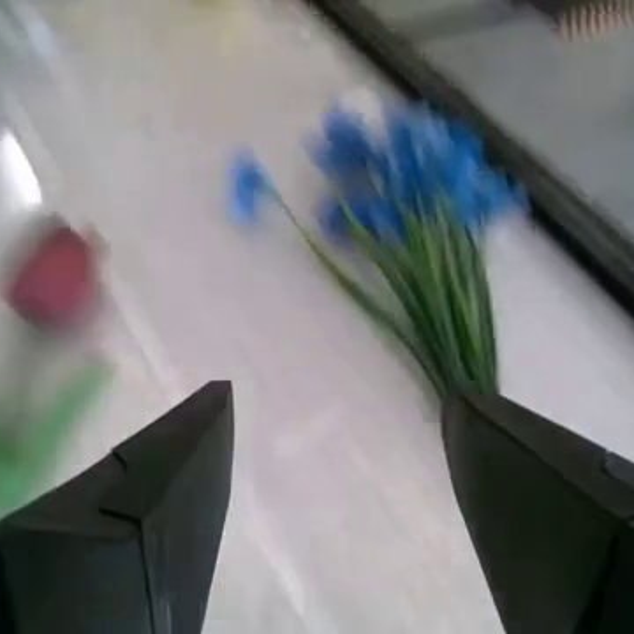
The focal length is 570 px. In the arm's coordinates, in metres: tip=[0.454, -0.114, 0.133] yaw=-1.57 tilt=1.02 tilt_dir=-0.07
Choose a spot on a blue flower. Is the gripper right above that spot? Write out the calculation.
Blue flower: at (404, 194)
Going straight down, the gripper lands at: (268, 575)
Offset right in the image ≈ 0.062 m
Offset up in the image ≈ 0.174 m
Image right, in the arm's axes = (cos(yaw), sin(yaw)) = (cos(-1.57), sin(-1.57)) = (0.001, -1.000)
Image up, in the arm's axes = (-sin(yaw), cos(yaw)) = (1.000, 0.001)
Move = offset right × image right + offset up × image up = 0.062 × (0.001, -1.000) + 0.174 × (1.000, 0.001) = (0.174, -0.062) m
New position = tip + move = (0.454, -0.114) + (0.174, -0.062) = (0.628, -0.176) m
Distance to move = √(0.174² + (-0.062)²) = 0.185 m
Lined up (within 0.02 m)? 0.185 ≥ 0.02, so no
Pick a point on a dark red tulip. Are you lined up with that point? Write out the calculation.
Dark red tulip: at (53, 273)
Going straight down, the gripper lands at: (268, 575)
Offset right in the image ≈ -0.095 m
Offset up in the image ≈ 0.104 m
Image right, in the arm's axes = (cos(yaw), sin(yaw)) = (cos(-1.57), sin(-1.57)) = (0.001, -1.000)
Image up, in the arm's axes = (-sin(yaw), cos(yaw)) = (1.000, 0.001)
Move = offset right × image right + offset up × image up = -0.095 × (0.001, -1.000) + 0.104 × (1.000, 0.001) = (0.104, 0.095) m
New position = tip + move = (0.454, -0.114) + (0.104, 0.095) = (0.558, -0.019) m
Distance to move = √(0.104² + 0.095²) = 0.141 m
Lined up (within 0.02 m)? 0.141 ≥ 0.02, so no
